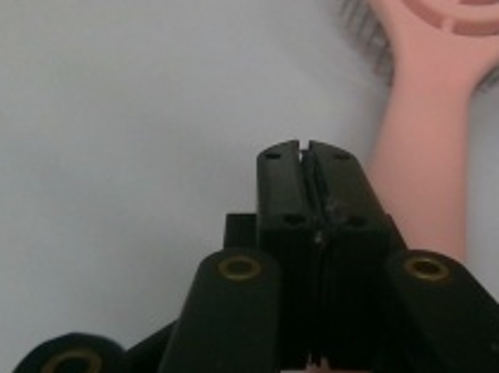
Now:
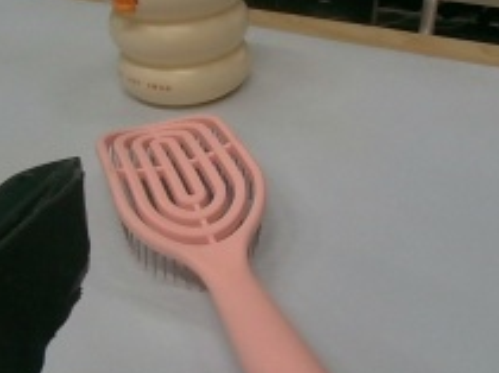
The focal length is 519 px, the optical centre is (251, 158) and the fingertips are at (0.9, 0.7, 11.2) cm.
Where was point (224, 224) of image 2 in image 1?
[482, 17]
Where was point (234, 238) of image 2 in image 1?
[480, 45]
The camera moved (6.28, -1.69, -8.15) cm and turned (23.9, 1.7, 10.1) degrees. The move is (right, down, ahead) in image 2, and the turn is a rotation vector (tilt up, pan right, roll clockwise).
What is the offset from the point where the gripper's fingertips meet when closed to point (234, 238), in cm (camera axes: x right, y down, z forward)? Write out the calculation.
In image 1: (480, 45)
Lens distortion: small
Corrected for the turn = (480, 45) rotated by (-23.9, -1.7, -10.1) degrees = (454, 227)
Parallax in x = 454 - 234 = 220 px
Pixels from centre = 454 - 251 = 203 px
Depth = (focal length * move right - pixels from centre * move ahead) / parallax = (519 * 6.28 - 203 * (-8.15)) / 220 = (3259.32 - (-1654.45)) / 220 = 4913.77 / 220 = 22.3 cm
Right of the camera = (x - centre x) * depth / focal length = (234 - 251) * 22.3 / 519 = -0.7 cm
Down from the camera = (y - centre y) * depth / focal length = (238 - 158) * 22.3 / 519 = 3.4 cm
From the fingertips = (right, down, depth) - fingertips = (-0.7, 3.4, 22.3) - (0.9, 0.7, 11.2) = (-1.6, 2.7, 11.1) cm
Between the fingers? no
